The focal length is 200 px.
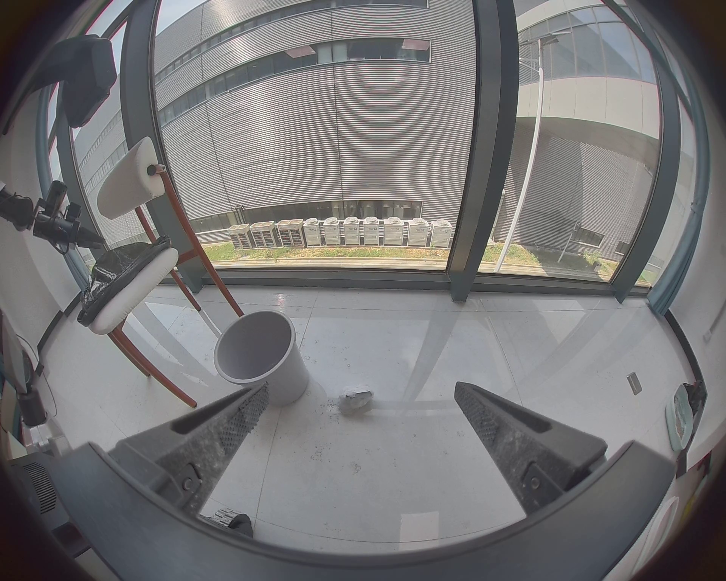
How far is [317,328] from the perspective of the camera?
795 mm

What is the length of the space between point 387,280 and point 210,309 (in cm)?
93.6

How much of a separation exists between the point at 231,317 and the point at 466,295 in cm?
111.8

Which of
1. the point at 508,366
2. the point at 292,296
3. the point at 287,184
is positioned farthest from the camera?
the point at 292,296

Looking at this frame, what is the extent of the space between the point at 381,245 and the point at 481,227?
44.3 cm

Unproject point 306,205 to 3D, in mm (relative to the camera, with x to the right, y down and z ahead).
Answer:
(-248, -380, 812)

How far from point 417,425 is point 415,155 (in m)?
0.93

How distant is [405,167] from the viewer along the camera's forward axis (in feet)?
2.24

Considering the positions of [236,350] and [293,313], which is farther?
[293,313]

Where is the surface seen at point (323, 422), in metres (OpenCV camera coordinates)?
(-0.116, 0.393, 0.520)

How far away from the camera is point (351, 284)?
0.96m

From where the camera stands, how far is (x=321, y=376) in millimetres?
635

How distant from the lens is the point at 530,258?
86.0cm

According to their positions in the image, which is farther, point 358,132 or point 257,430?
point 358,132

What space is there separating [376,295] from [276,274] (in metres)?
0.55

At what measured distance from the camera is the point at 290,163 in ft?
2.27

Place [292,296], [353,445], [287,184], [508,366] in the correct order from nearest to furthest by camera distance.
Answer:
[353,445] → [508,366] → [287,184] → [292,296]

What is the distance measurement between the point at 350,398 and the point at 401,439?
7.64 inches

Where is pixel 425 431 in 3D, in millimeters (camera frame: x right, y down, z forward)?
(187, 408, 487)

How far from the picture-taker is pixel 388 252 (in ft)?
3.06

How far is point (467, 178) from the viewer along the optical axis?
659mm

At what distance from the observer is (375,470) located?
1.357 feet

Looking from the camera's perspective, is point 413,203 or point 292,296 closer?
point 413,203
